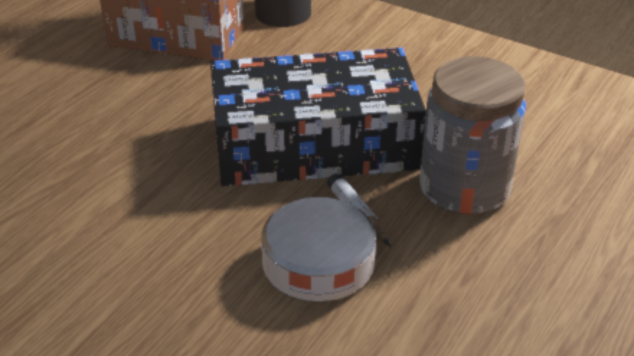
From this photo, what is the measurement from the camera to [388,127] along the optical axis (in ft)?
2.552

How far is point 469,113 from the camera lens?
703 millimetres

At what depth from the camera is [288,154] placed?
782 millimetres

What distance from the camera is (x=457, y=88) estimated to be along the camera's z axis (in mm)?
714

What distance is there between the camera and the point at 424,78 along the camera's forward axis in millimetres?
921

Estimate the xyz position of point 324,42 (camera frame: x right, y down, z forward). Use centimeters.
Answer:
(0.8, -13.8, 97.2)

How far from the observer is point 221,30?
0.921 m

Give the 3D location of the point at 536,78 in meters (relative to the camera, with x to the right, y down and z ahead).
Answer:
(0.212, -0.096, 0.921)

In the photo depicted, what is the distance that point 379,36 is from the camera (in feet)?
3.218

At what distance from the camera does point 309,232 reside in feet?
2.292

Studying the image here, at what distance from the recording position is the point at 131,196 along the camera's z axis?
785mm
